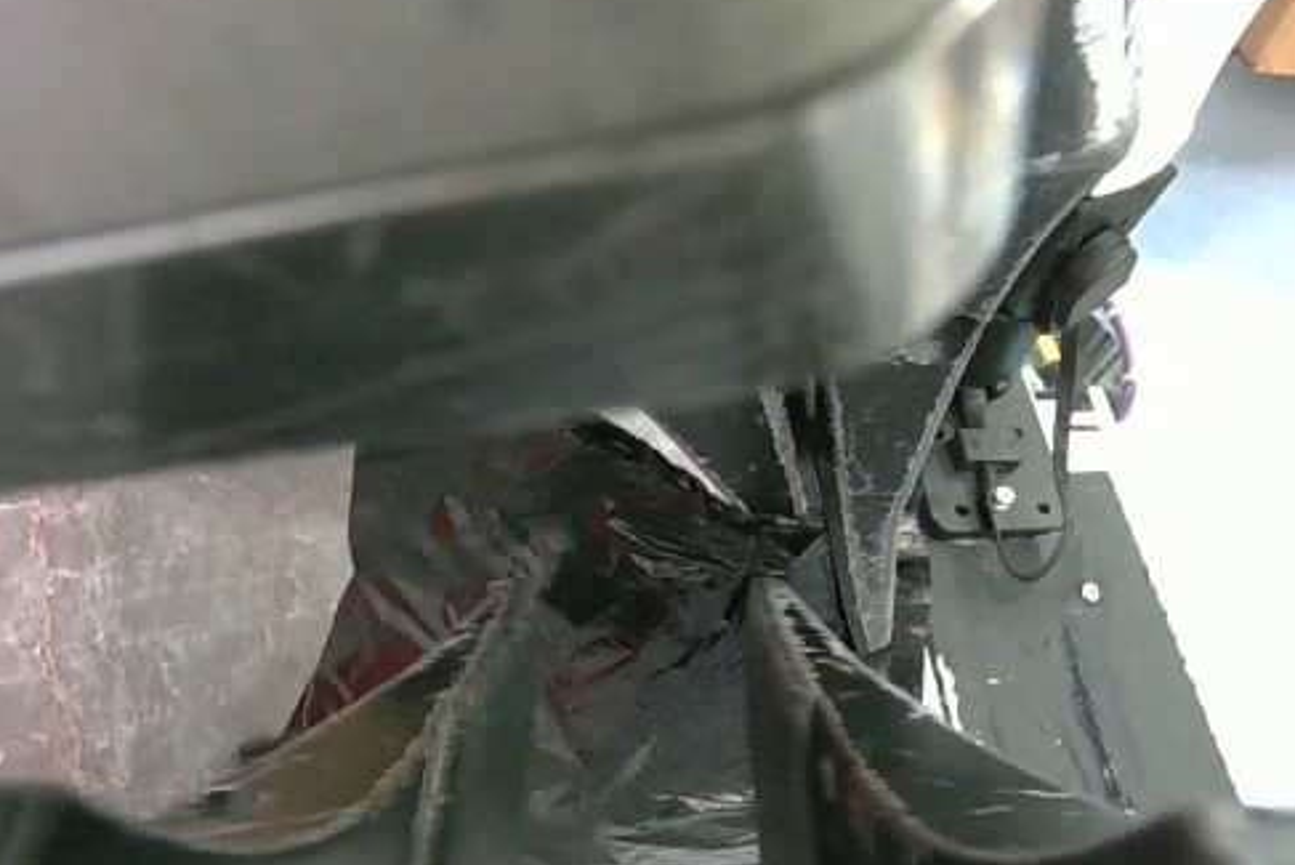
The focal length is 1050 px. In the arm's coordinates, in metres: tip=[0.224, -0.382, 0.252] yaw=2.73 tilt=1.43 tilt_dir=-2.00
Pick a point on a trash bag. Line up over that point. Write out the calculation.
Trash bag: pixel (639, 831)
Where the gripper would land: (634, 623)
Error right in the picture ≈ 0.006 m
Error up in the picture ≈ -0.019 m
Picture right, in the arm's axes = (cos(yaw), sin(yaw)) = (cos(2.73), sin(2.73)) = (-0.916, 0.400)
Picture up, in the arm's axes = (-sin(yaw), cos(yaw)) = (-0.400, -0.916)
Move = error right * picture right + error up * picture up = 0.006 * (-0.916, 0.400) + (-0.019) * (-0.400, -0.916) = (0.002, 0.020) m
Target = tip + move = (0.224, -0.382) + (0.002, 0.020) = (0.226, -0.362) m
Length of the move = sqrt(0.002^2 + 0.020^2) = 0.02010 m
Lined up to begin with (within 0.02 m)? 0.02010 >= 0.02, so no
